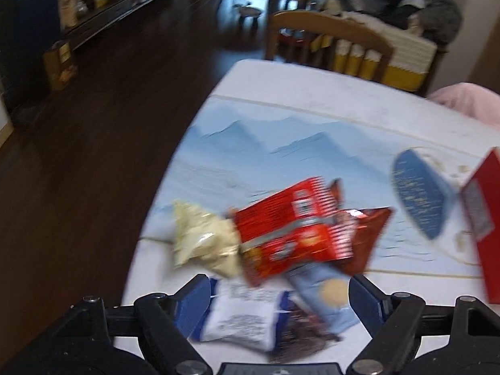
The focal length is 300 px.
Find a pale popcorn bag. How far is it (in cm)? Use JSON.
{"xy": [203, 237], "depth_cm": 26.0}
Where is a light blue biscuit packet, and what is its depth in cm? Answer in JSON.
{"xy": [328, 298], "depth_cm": 27.8}
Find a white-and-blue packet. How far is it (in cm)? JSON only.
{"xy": [239, 318], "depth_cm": 25.1}
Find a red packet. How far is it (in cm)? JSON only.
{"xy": [292, 229], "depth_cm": 27.9}
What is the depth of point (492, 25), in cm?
149.2
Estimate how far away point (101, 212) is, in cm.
112.4
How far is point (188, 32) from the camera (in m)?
2.39
